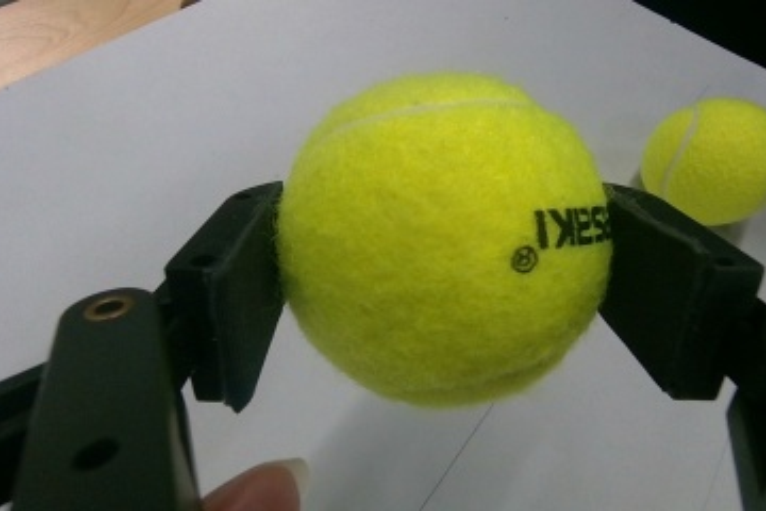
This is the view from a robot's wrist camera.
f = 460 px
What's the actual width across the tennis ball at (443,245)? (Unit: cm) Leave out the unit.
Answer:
6.7
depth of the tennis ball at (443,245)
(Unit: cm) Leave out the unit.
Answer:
7.9
